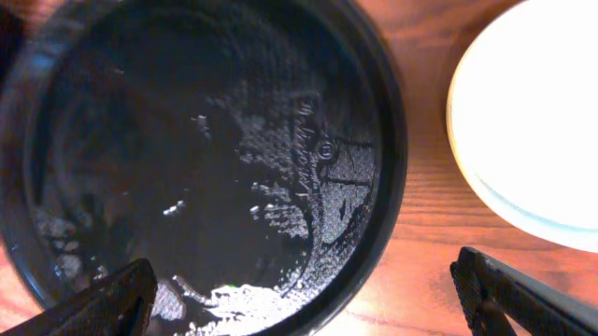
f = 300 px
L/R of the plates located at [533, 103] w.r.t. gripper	right
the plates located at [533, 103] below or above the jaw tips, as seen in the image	above
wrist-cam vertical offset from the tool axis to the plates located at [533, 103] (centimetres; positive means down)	-1.9
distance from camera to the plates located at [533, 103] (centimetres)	23.5
